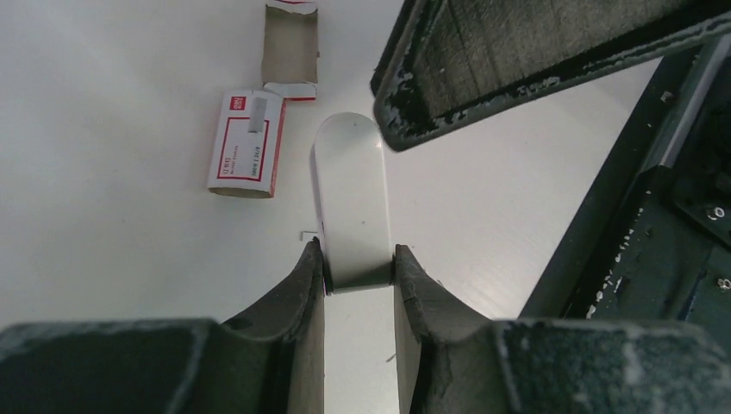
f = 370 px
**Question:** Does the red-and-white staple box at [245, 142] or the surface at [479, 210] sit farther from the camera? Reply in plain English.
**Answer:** Of the red-and-white staple box at [245, 142] and the surface at [479, 210], the one sitting further away is the surface at [479, 210].

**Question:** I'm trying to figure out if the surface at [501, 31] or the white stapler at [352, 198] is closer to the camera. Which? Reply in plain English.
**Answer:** When the surface at [501, 31] and the white stapler at [352, 198] are compared by distance to the camera, the closer is the surface at [501, 31].

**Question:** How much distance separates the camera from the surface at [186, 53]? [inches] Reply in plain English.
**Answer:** In camera coordinates, the surface at [186, 53] has a depth of 10.1in.

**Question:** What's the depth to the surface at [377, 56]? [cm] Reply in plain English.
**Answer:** The surface at [377, 56] appears at a camera distance of 28.5cm.

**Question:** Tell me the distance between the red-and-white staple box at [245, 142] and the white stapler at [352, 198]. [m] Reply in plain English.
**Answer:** A string stretched from the red-and-white staple box at [245, 142] to the white stapler at [352, 198] would measure 0.136m.

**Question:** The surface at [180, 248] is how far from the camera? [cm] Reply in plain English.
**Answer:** Measured from the camera, the surface at [180, 248] is 21.9cm away.

